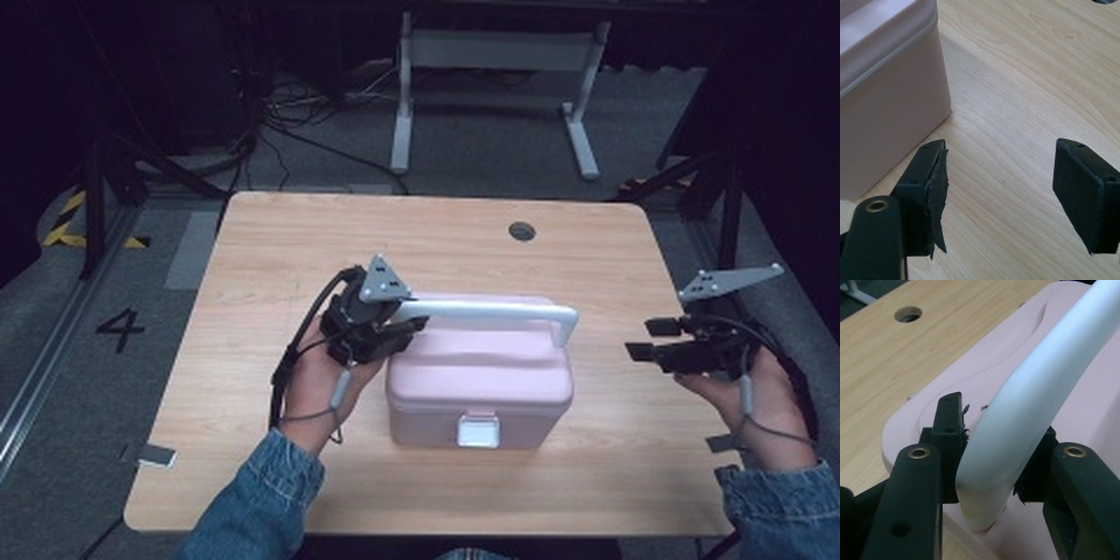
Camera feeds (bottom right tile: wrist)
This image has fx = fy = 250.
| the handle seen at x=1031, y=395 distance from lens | 72 millimeters. |
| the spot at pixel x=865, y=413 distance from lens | 322 millimeters. |
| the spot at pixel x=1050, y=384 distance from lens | 73 millimeters. |
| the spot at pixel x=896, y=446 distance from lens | 154 millimeters. |
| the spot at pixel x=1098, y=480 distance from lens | 66 millimeters. |
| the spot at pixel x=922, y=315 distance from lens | 440 millimeters. |
